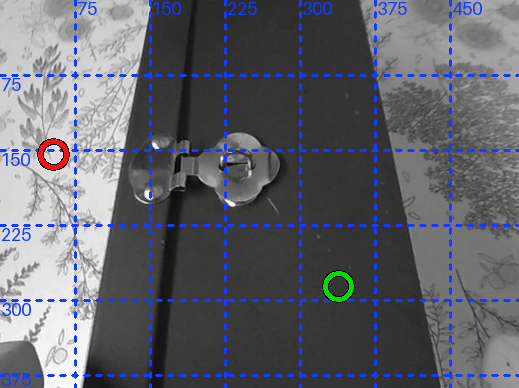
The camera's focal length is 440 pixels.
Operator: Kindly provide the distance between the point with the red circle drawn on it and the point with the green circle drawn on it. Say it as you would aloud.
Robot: twenty-five centimetres
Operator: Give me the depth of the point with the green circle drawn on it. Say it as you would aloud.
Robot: ten centimetres
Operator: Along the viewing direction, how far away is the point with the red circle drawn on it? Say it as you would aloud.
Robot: twenty-nine centimetres
